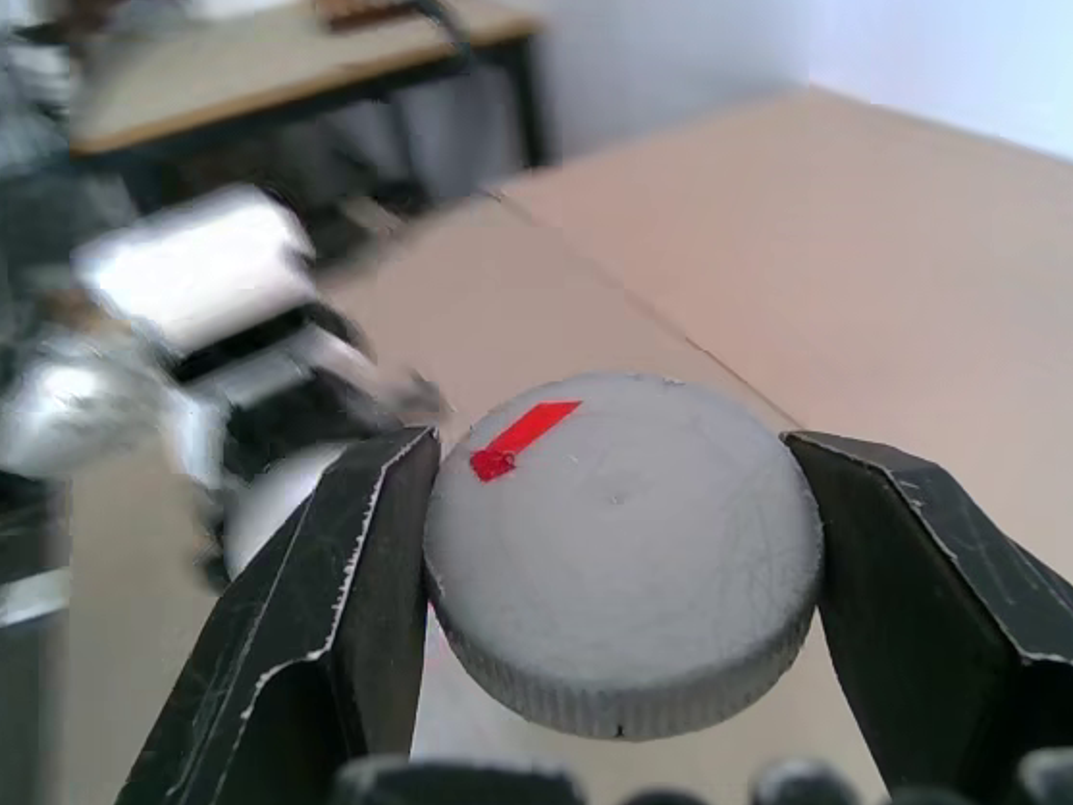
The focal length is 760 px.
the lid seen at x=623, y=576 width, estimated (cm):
4
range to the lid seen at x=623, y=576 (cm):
8
